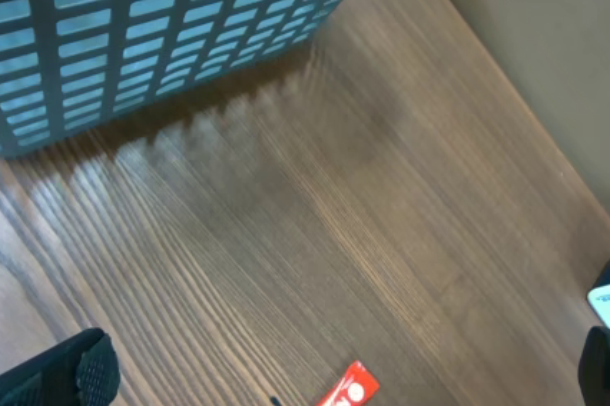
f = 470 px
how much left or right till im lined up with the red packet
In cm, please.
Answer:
0.7cm to the right, approximately.
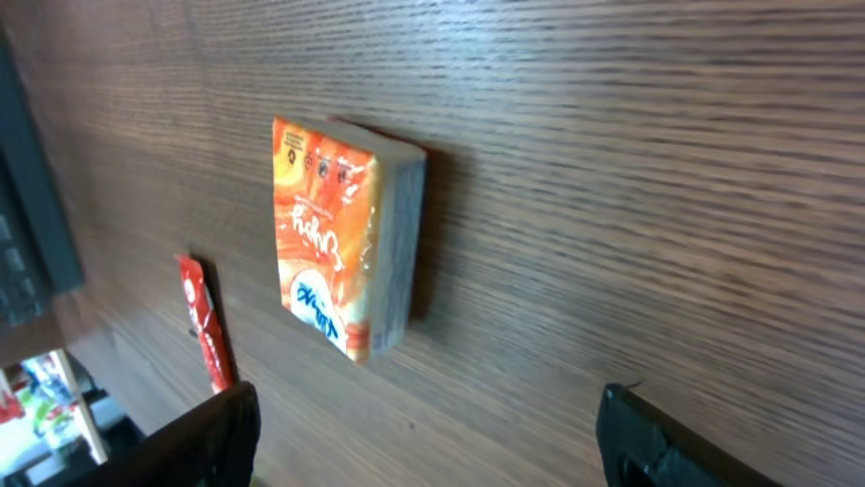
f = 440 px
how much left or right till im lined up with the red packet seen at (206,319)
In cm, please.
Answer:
14.4cm to the left, approximately.
